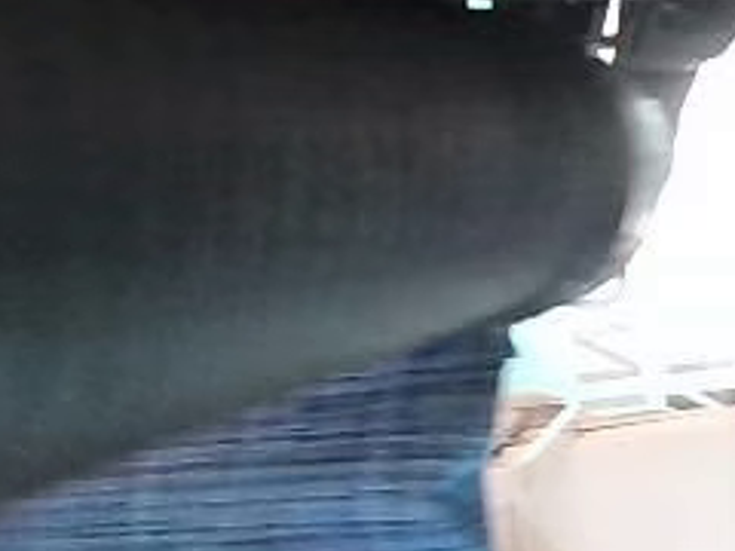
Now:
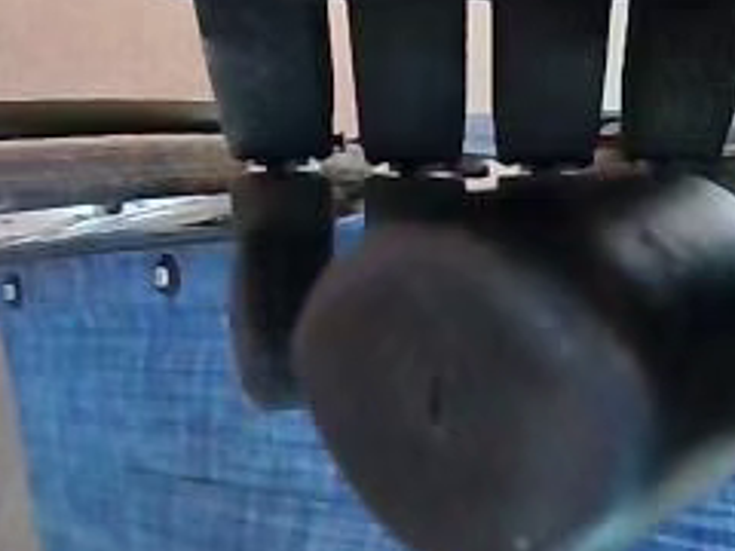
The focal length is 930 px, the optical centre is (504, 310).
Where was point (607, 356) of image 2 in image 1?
moved
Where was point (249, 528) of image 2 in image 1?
out of view
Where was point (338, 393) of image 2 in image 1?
on the gripper
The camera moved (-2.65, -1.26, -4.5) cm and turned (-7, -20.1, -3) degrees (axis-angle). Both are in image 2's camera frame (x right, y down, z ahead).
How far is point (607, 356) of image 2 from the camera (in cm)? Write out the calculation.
Same point in image 1: it moved, so can't triangulate
Depth by eye ≈ 6.4 cm
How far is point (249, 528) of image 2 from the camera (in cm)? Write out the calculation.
Same point in image 1: out of view, so can't triangulate
Depth by eye ≈ 30.0 cm
